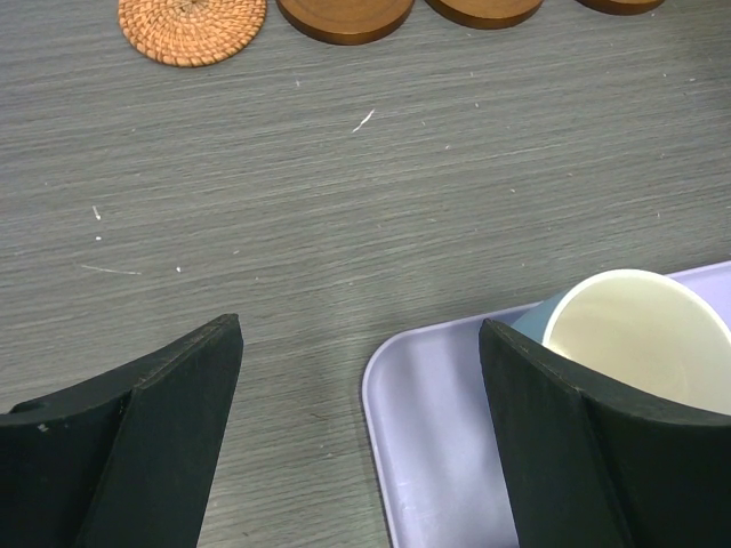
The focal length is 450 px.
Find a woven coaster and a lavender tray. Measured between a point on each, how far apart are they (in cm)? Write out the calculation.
Woven coaster: pixel (178, 33), depth: about 31.9 cm
Lavender tray: pixel (425, 400), depth: about 25.9 cm
Difference across the image: about 29.9 cm
Depth difference = 31.9 - 25.9 = 6.0 cm
Total distance = sqrt(difference across the image^2 + depth difference^2) = sqrt(29.9^2 + 6.0^2) = 30.5 cm
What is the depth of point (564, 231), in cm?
29.7
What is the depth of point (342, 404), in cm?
25.9
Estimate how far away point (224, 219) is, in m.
0.286
